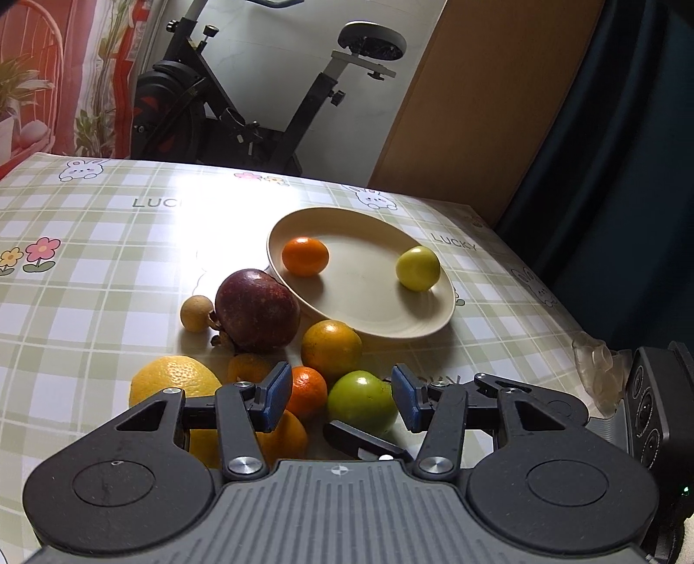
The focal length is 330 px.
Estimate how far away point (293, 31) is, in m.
0.933
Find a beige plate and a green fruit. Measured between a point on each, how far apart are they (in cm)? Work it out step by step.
Beige plate: pixel (358, 290), depth ≈ 31.0 cm
Green fruit: pixel (417, 267), depth ≈ 31.5 cm
Gap across the image ≈ 6.4 cm
Depth gap = 31.5 − 31.0 = 0.5 cm
Straight-line distance = √(gap across the image² + depth gap²) = √(6.4² + 0.5²) = 6.4 cm
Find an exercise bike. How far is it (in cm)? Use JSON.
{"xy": [172, 128], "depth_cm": 94.5}
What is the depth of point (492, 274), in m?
0.442
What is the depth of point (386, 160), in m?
0.653
